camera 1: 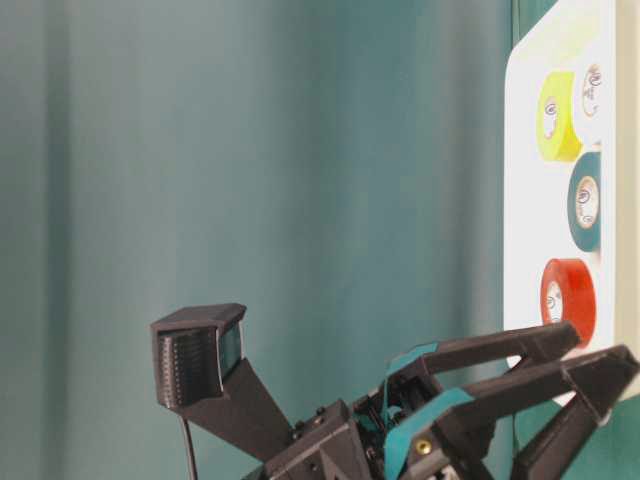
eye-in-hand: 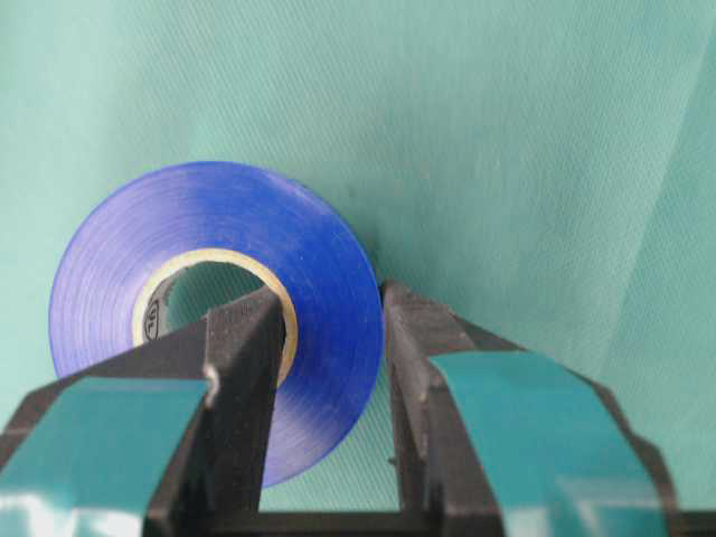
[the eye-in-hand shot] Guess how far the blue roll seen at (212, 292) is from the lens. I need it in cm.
18.5
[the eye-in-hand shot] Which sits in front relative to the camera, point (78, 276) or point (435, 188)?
point (78, 276)
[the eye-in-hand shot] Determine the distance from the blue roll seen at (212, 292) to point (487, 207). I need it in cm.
7.5
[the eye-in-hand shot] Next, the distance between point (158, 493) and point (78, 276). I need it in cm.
7.1
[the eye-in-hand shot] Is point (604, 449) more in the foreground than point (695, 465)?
yes
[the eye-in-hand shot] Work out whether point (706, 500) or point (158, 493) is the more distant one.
point (706, 500)
